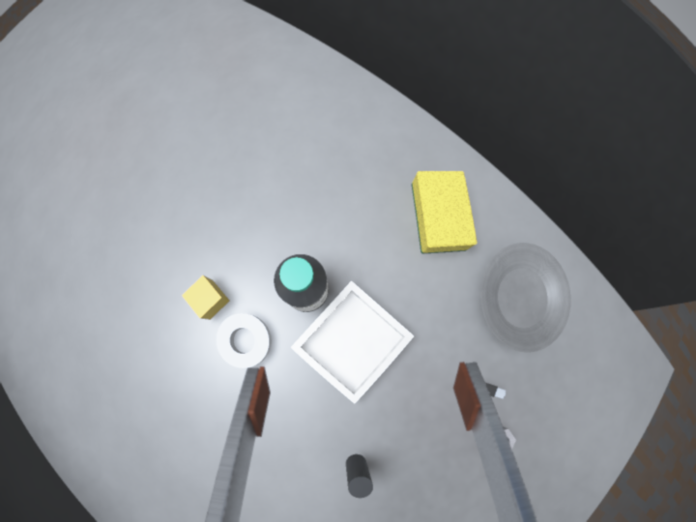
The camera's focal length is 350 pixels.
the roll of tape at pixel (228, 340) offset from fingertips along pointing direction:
22.9 centimetres
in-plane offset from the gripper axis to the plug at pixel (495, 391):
Right 18.8 centimetres, down 24.2 centimetres
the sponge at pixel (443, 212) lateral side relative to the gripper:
Right
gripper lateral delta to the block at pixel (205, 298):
Left 17.2 centimetres
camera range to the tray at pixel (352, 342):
41.8 centimetres
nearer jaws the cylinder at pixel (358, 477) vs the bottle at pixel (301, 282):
The bottle
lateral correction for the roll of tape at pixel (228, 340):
Left
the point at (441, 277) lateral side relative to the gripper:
Right
